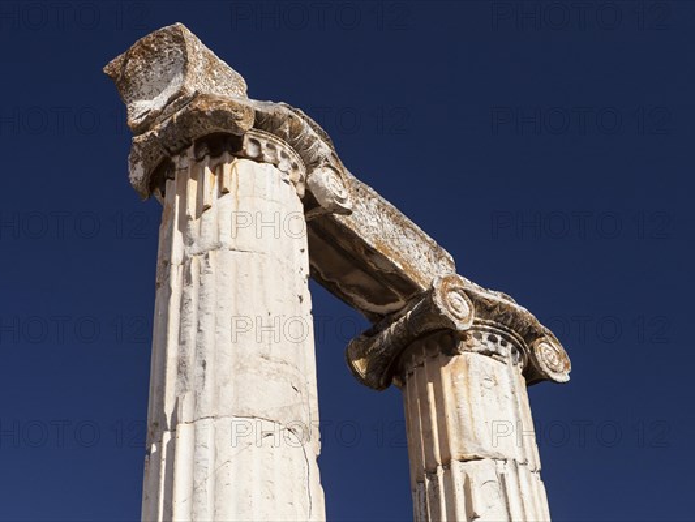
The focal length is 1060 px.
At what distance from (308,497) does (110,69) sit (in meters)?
5.74

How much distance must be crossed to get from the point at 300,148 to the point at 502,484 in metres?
4.84

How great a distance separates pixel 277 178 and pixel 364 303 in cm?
432

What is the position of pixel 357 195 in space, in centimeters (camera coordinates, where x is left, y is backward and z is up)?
(-13, -1373, 85)

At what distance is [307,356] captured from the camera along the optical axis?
9.23 metres

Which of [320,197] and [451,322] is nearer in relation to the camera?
[320,197]

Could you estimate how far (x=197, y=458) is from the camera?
7.93m

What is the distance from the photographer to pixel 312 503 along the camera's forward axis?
8199 millimetres

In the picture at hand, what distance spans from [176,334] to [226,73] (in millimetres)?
3686

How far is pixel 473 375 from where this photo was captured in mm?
13874

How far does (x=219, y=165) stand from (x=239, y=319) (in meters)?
2.00

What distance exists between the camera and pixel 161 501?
7.94 metres

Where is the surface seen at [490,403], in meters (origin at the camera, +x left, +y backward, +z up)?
(-1.86, -13.77, -1.85)

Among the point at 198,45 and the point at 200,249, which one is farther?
the point at 198,45

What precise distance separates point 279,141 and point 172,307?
2.48m

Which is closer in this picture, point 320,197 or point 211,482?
point 211,482

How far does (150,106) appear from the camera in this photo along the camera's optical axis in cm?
1111

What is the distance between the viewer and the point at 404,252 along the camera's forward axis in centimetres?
1424

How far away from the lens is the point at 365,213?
13.7 meters

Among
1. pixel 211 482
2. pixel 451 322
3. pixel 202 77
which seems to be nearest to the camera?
pixel 211 482

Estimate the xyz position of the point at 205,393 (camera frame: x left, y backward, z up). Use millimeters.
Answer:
(1111, -8325, -1034)

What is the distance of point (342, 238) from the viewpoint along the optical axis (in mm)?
13369

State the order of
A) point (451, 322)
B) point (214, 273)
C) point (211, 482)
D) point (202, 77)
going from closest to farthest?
point (211, 482)
point (214, 273)
point (202, 77)
point (451, 322)
